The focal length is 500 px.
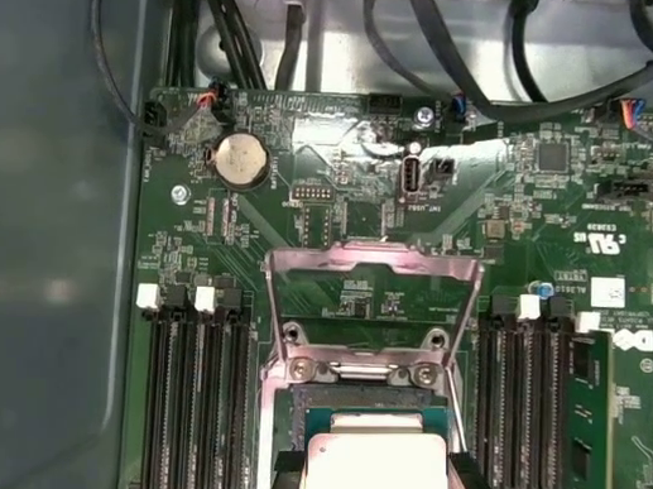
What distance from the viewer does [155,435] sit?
187 millimetres

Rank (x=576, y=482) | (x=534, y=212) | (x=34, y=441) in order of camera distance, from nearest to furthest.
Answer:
(x=34, y=441) < (x=576, y=482) < (x=534, y=212)

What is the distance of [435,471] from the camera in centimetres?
14.3

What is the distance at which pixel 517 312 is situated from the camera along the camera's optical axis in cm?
17.7

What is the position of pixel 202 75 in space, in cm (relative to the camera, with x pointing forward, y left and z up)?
(22.3, 5.4, 7.4)

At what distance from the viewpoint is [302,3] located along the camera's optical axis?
220 mm

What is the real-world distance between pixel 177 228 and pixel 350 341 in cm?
8.1

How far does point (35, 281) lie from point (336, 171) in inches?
4.31

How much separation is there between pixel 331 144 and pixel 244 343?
0.084 metres

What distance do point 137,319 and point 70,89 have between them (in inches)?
3.31

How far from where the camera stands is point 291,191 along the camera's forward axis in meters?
0.199

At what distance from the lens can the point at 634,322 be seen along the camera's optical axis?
18.8 centimetres

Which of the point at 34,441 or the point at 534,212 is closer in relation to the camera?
the point at 34,441

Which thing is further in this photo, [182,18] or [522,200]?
[182,18]

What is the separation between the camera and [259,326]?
19.3cm

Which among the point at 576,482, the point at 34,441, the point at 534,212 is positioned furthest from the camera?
the point at 534,212

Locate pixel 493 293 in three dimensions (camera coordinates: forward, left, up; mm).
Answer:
(191, -65, -19)

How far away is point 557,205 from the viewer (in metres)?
0.194

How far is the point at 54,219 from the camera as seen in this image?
15.0 cm

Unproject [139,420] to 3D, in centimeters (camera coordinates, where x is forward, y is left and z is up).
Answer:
(18.9, 7.0, -6.6)

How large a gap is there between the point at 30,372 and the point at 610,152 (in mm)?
216

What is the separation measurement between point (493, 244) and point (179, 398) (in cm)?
13.3

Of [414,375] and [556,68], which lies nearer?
[414,375]
